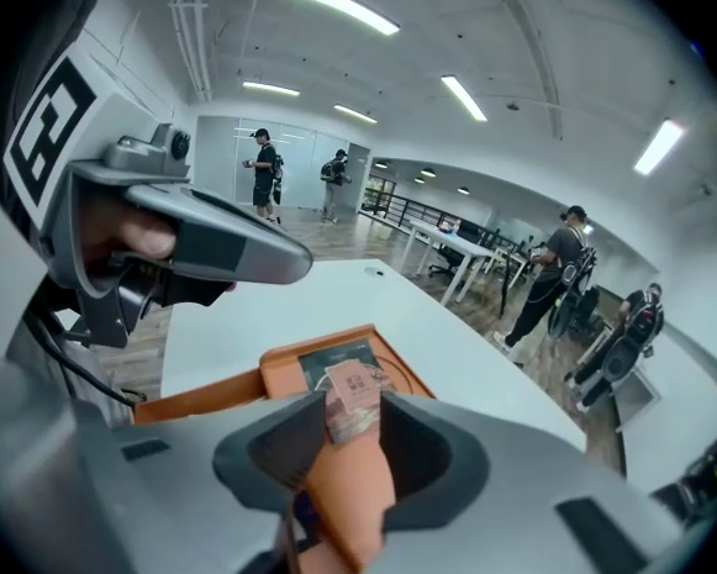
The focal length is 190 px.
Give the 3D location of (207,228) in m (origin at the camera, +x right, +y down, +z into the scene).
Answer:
(-0.063, -0.025, 0.064)

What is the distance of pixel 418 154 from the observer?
4311 mm

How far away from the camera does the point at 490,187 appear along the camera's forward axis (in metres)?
3.639

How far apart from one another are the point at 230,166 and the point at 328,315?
5432 millimetres

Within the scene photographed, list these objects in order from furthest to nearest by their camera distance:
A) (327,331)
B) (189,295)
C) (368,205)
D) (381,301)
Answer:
1. (368,205)
2. (381,301)
3. (327,331)
4. (189,295)

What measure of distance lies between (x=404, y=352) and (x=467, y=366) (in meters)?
0.134

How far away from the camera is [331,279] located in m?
0.467

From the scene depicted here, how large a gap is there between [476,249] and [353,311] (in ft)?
6.888

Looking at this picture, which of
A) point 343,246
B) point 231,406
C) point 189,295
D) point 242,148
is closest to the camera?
point 189,295

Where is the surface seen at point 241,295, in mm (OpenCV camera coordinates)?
(-229, 14, 328)

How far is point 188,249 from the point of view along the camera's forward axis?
0.203ft

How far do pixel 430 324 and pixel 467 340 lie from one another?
95 millimetres

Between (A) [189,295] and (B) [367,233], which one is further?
(B) [367,233]

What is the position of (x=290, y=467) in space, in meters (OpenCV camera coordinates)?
(-0.031, 0.083, 0.061)

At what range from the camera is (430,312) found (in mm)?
444

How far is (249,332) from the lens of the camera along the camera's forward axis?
26.0 cm

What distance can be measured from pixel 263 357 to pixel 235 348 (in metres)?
0.118

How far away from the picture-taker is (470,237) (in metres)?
2.664

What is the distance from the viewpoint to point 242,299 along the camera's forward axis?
320 mm

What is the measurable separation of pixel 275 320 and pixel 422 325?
29.8cm

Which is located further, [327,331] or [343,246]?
[343,246]

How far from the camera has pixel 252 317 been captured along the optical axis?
11.28 inches

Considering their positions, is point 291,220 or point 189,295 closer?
point 189,295
